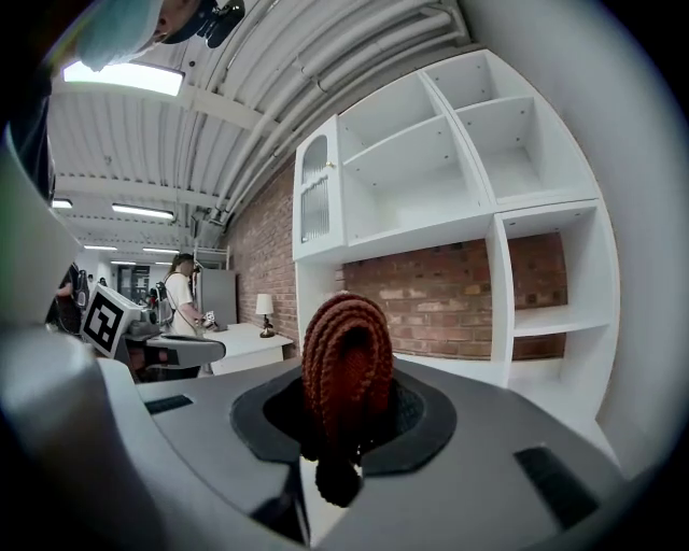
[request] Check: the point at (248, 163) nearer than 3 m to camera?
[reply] Yes
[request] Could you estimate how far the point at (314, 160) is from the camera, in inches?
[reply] Roughly 25.7 in from the viewpoint.
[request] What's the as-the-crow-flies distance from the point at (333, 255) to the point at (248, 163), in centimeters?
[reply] Looks like 188.5 cm.
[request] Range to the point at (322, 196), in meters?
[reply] Around 0.604 m.
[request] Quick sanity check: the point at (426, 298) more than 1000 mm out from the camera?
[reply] No
